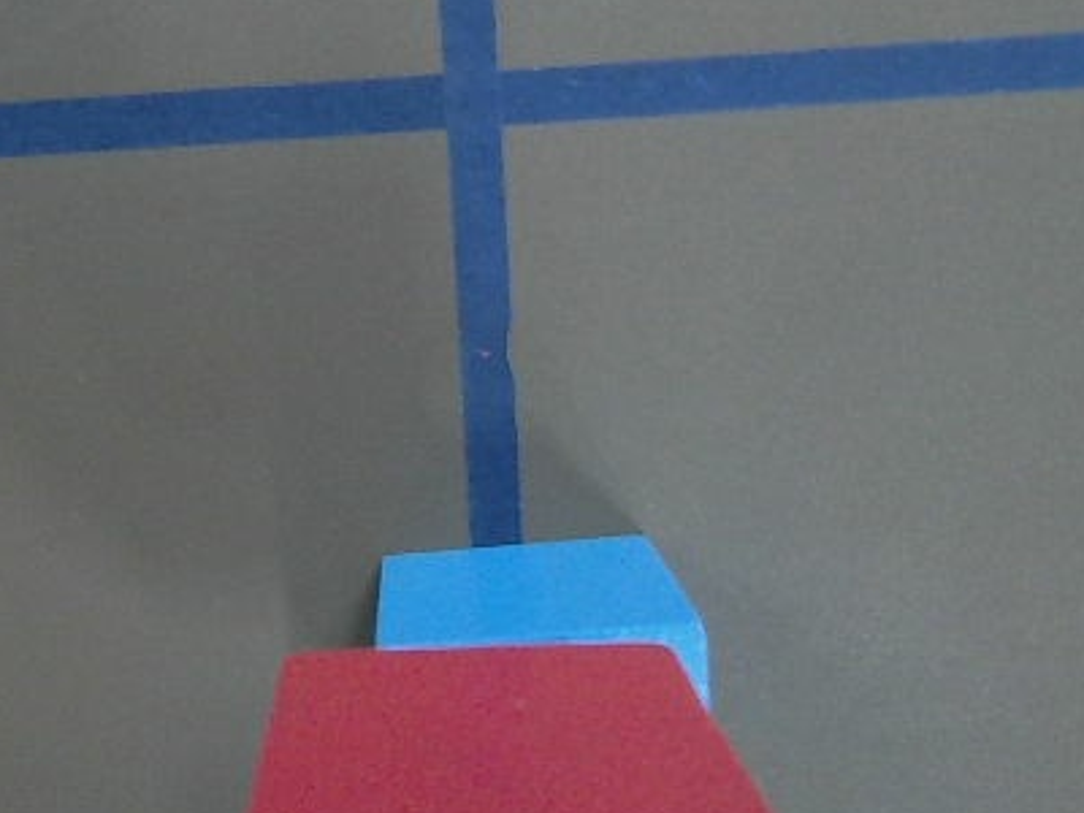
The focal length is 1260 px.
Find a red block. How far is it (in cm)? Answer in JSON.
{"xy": [462, 789], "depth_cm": 12.6}
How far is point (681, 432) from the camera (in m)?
0.235
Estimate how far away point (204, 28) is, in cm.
22.9
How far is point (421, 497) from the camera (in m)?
0.237
